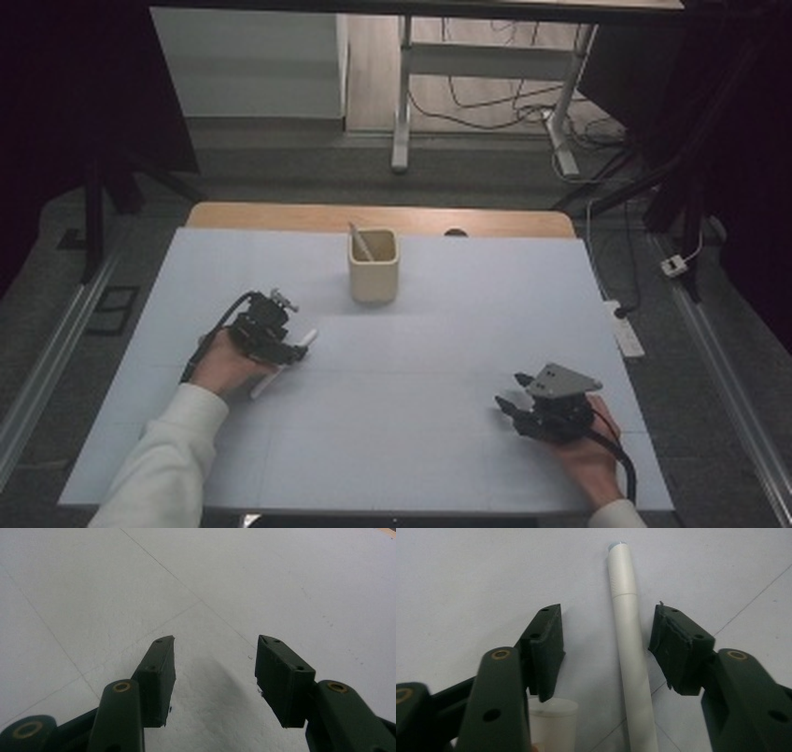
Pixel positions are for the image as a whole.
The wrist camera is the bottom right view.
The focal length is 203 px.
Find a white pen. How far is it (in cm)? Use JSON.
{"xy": [627, 654], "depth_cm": 10.0}
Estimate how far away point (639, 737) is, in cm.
9.5
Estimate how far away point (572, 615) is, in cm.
10.7
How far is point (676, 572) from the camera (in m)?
0.11
